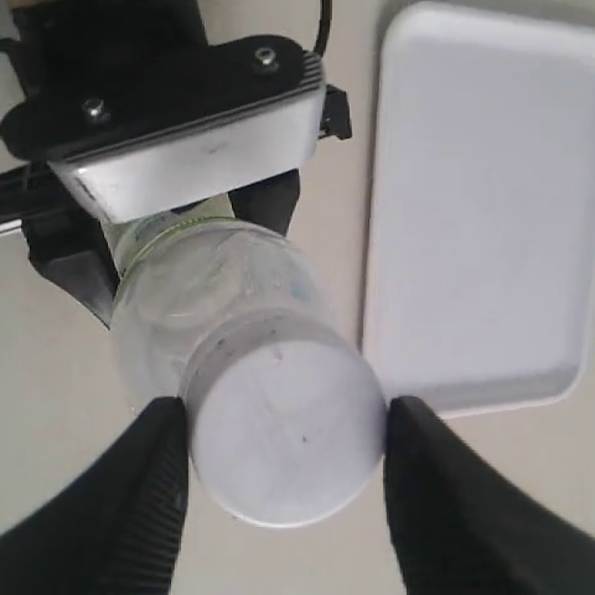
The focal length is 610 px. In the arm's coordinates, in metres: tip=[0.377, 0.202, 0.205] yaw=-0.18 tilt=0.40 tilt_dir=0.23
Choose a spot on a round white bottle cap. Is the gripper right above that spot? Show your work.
Round white bottle cap: pixel (285, 434)
Going straight down, the gripper lands at: (124, 254)
Offset right in the picture ≈ -0.008 m, ignoring height (the point only appears right of the landing spot because of the viewpoint)
Offset up in the picture ≈ 0.012 m, ignoring height (the point only appears below the landing spot because of the viewpoint)
Picture right, in the arm's axes = (cos(yaw), sin(yaw)) = (cos(-0.18), sin(-0.18)) = (0.984, -0.179)
Picture up, in the arm's axes = (-sin(yaw), cos(yaw)) = (0.179, 0.984)
Move = offset right * picture right + offset up * picture up = -0.008 * (0.984, -0.179) + 0.012 * (0.179, 0.984) = (-0.006, 0.013) m
New position = tip + move = (0.377, 0.202) + (-0.006, 0.013) = (0.371, 0.215) m
Distance to move = sqrt((-0.006)^2 + 0.013^2) = 0.014 m
Lined up (within 0.02 m)? 0.014 < 0.02, so yes
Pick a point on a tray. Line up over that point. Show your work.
Tray: pixel (492, 186)
Going straight down, the gripper lands at: (124, 254)
Offset right in the picture ≈ 0.246 m
Offset up in the picture ≈ 0.036 m
Picture right, in the arm's axes = (cos(yaw), sin(yaw)) = (cos(-0.18), sin(-0.18)) = (0.984, -0.179)
Picture up, in the arm's axes = (-sin(yaw), cos(yaw)) = (0.179, 0.984)
Move = offset right * picture right + offset up * picture up = 0.246 * (0.984, -0.179) + 0.036 * (0.179, 0.984) = (0.249, -0.009) m
New position = tip + move = (0.377, 0.202) + (0.249, -0.009) = (0.626, 0.193) m
Distance to move = sqrt(0.249^2 + (-0.009)^2) = 0.249 m
Lined up before moving (within 0.02 m)? 0.249 >= 0.02, so no
